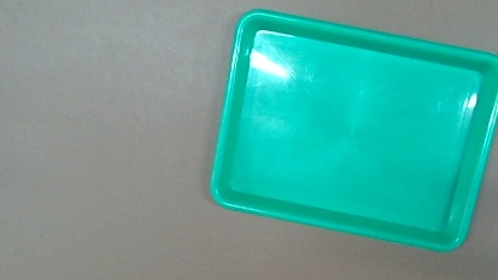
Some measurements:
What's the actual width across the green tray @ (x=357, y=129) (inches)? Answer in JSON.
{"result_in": 13}
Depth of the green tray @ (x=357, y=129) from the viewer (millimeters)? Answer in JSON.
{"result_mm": 606}
